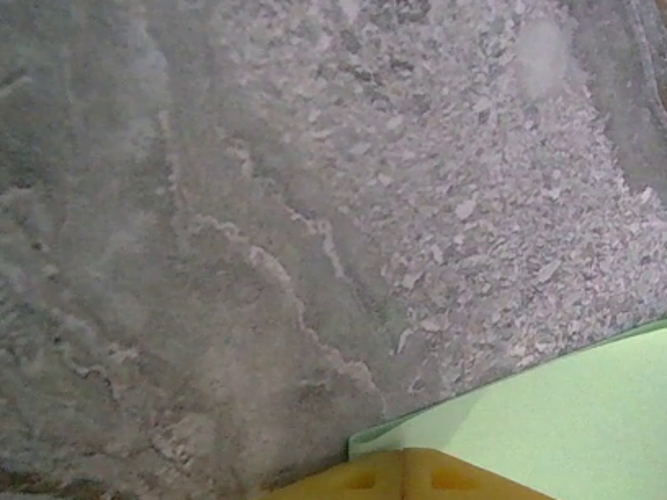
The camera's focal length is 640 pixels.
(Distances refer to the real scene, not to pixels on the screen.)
> The point at column 198, row 414 is how far from the point at column 61, row 162? Reply in plain English.
Looks like 0.032 metres.
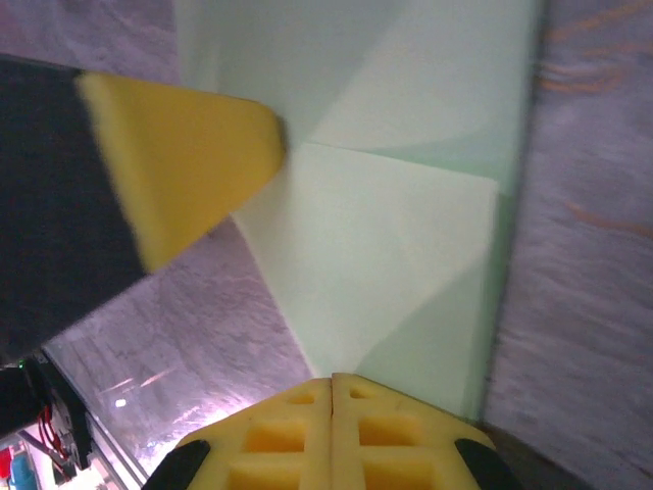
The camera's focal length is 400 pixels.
> The point at column 398, row 251 is how far from the point at column 479, row 57? Reply in plain English.
Looks like 0.036 metres.
